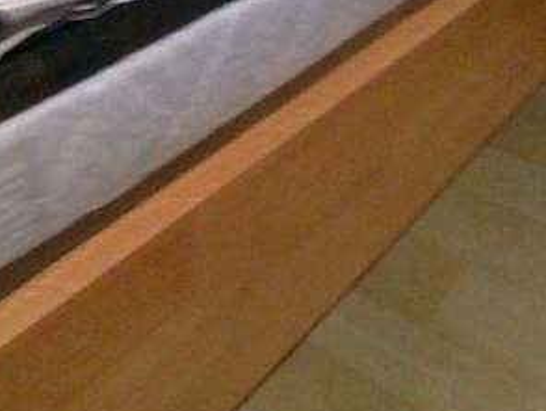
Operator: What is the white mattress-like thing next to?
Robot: It is next to the long orange-brown wooden board.
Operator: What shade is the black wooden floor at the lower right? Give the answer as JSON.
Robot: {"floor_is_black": false, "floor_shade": "pale yellowish tan"}
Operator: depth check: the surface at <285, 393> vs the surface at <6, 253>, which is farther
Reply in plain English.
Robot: Looks like the surface at <285, 393>.
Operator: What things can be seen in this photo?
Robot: There is a long wooden board, a pale floor, a white padded thing like a mattress edge, and some dark and light fabric at the top left.
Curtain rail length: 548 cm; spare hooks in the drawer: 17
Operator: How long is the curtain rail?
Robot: 548 cm
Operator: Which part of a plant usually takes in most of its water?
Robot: The roots
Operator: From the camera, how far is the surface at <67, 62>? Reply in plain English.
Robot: The surface at <67, 62> sits about 10.7 in away.
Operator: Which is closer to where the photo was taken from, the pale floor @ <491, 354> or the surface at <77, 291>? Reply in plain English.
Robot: That would be the surface at <77, 291>.
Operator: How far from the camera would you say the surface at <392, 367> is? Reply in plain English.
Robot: Close to 29.4 in.
